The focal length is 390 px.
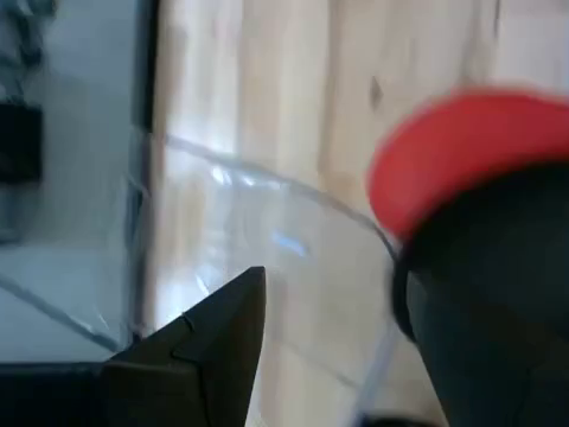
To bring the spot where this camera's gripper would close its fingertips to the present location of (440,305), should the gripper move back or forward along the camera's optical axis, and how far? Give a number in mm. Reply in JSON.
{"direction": "back", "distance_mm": 25}

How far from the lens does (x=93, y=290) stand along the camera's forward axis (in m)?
2.179

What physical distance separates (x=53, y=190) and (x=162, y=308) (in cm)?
233.5

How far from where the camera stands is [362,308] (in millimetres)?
315

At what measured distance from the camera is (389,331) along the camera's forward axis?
301 millimetres

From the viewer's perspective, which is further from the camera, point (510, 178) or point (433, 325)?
point (510, 178)

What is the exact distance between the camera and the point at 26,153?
2.419 metres

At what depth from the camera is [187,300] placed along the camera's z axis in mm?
438

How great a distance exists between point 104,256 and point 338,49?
6.840 feet

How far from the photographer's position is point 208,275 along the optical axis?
1.378 feet

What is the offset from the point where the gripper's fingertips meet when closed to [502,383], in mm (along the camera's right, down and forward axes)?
(22, 9, -46)

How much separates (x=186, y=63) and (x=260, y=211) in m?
0.194

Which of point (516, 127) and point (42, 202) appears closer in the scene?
point (516, 127)

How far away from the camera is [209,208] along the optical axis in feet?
1.368

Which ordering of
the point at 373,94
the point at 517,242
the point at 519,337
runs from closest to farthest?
the point at 519,337
the point at 517,242
the point at 373,94

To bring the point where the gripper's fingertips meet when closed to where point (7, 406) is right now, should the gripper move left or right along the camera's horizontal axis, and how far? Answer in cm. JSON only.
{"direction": "left", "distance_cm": 4.1}

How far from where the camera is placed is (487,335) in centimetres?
6.7

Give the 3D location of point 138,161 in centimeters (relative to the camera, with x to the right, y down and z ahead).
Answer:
(-17.3, -6.1, 46.3)

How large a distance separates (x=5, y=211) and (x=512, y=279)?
3.381 metres

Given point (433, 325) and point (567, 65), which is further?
point (567, 65)

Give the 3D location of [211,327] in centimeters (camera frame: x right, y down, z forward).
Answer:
(-1.3, 2.1, 7.0)

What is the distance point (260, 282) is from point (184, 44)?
0.409 m

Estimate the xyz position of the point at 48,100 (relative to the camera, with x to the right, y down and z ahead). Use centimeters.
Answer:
(-146.2, -70.1, 243.2)

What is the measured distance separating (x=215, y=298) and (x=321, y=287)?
0.261 m

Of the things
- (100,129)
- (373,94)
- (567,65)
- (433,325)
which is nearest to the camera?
(433,325)

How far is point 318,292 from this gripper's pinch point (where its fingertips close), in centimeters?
23.7

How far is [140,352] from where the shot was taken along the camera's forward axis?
6.2 centimetres
